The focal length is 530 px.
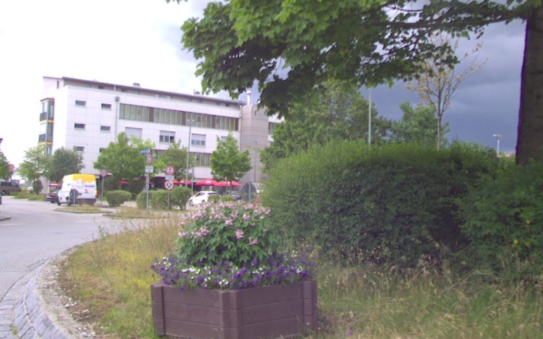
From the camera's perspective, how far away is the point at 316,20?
12.3 ft

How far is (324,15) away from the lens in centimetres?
377

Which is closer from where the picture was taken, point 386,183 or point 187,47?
point 187,47

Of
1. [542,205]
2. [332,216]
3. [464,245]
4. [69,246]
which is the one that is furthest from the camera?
[69,246]

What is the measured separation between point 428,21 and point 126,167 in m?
54.4

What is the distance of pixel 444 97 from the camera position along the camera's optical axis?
12.8m

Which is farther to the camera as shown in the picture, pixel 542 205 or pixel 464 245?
pixel 464 245

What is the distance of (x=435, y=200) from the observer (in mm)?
6384

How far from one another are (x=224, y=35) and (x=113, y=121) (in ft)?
218

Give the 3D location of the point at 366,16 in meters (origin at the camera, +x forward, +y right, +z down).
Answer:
(4.33, 0.75, -1.19)

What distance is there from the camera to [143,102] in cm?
7104

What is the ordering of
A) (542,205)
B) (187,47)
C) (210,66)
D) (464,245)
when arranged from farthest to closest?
(464,245), (210,66), (187,47), (542,205)

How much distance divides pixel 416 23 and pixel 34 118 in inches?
2982

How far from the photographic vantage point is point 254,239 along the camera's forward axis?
31.0ft

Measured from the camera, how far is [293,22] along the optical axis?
4185mm

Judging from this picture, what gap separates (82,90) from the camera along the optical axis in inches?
2638

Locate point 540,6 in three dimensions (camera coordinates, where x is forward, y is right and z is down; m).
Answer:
(6.27, 3.03, -1.80)

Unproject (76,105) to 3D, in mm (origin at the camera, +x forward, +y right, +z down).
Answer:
(68644, -25882, -8268)

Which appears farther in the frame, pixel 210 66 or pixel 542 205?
pixel 210 66

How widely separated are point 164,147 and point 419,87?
63336 mm

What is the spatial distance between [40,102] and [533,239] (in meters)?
72.1

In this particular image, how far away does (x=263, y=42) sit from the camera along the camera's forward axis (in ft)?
18.2

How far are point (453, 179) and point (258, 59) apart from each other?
3665mm
